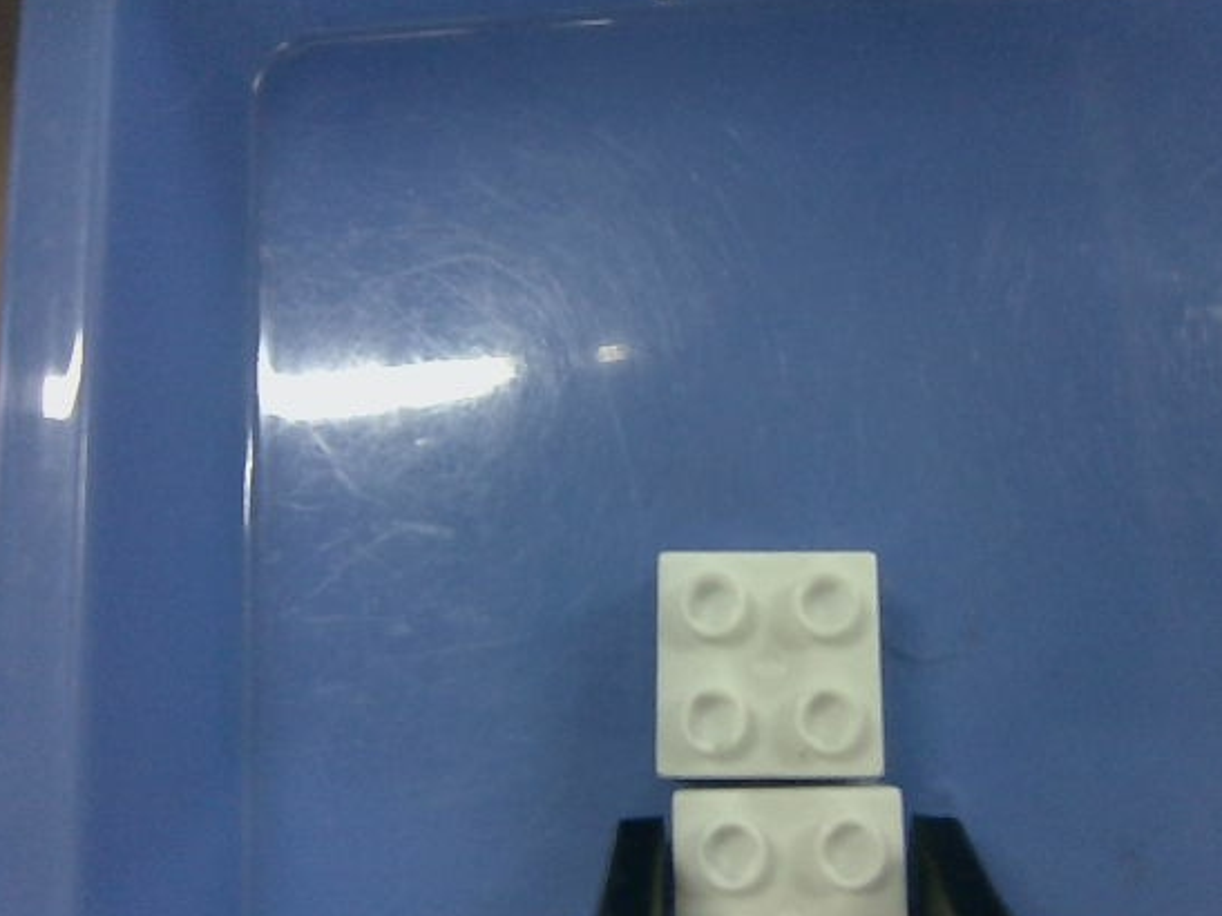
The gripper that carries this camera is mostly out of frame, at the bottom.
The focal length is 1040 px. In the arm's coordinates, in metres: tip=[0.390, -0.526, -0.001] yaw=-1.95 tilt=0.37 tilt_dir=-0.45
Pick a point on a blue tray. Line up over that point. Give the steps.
Blue tray: pixel (454, 293)
Spot straight below the gripper: (787, 881)
Offset right in the picture ≈ -0.055 m
Offset up in the picture ≈ 0.097 m
Picture right, in the arm's axes = (cos(yaw), sin(yaw)) = (cos(-1.95), sin(-1.95)) = (-0.370, -0.929)
Picture up, in the arm's axes = (-sin(yaw), cos(yaw)) = (0.929, -0.370)
Move = offset right × picture right + offset up × picture up = -0.055 × (-0.370, -0.929) + 0.097 × (0.929, -0.370) = (0.110, 0.015) m
Target = tip + move = (0.390, -0.526) + (0.110, 0.015) = (0.500, -0.511) m
Length of the move = √(0.110² + 0.015²) = 0.111 m
Already lined up (within 0.02 m)? 0.111 ≥ 0.02, so no
